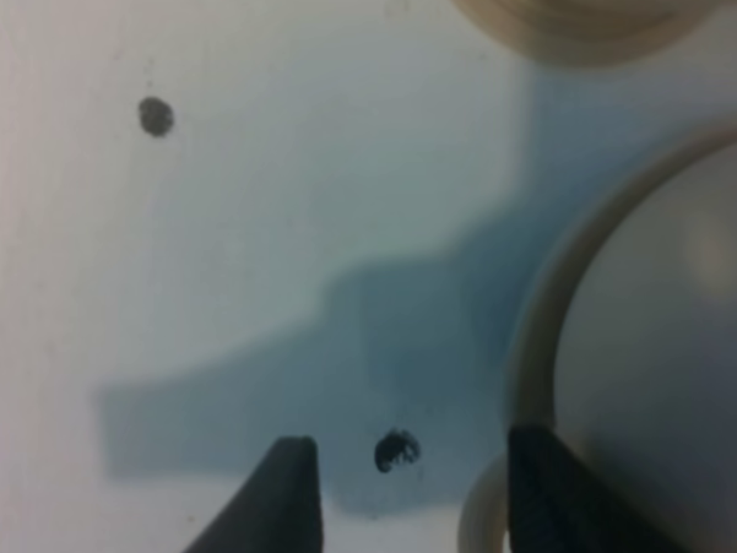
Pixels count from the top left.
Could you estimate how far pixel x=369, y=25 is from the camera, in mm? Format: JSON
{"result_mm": 136}
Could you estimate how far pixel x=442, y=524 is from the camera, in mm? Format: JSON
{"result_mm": 170}
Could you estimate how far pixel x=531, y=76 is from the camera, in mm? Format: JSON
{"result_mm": 144}
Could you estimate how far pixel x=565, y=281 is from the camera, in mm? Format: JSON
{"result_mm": 149}
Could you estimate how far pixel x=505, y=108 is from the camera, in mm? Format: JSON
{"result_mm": 146}
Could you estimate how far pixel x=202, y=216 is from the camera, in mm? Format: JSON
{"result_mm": 139}
